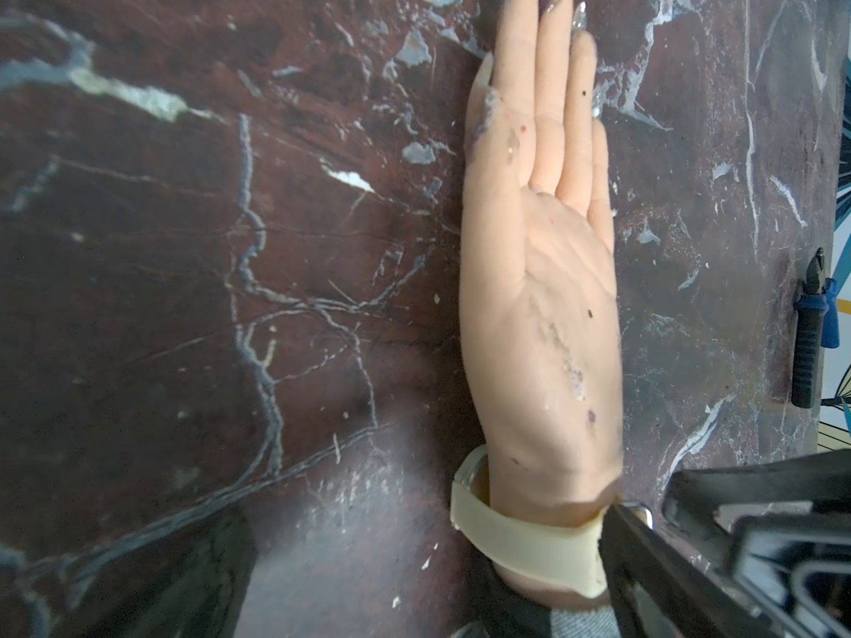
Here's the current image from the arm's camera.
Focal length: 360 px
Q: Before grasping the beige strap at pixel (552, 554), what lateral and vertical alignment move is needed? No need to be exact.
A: Right: 40 millimeters, down: 24 millimeters.
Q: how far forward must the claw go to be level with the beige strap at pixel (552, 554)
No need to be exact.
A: 6 millimeters.
